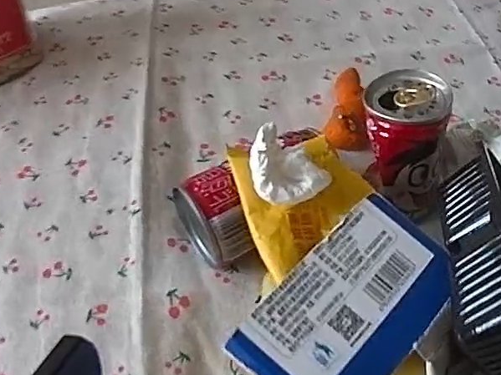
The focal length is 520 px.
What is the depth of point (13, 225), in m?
0.283
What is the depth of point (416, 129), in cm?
25.1
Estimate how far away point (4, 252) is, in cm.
27.1
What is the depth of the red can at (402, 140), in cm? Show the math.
Real size ≈ 3.7 cm
Opposite edges: (368, 133), (438, 148)
Apparent size = √((438 − 368)² + (148 − 133)²) = 72 px
Distance = focal length × real size ÷ apparent size = 520 × 3.7 ÷ 72 = 26.7 cm
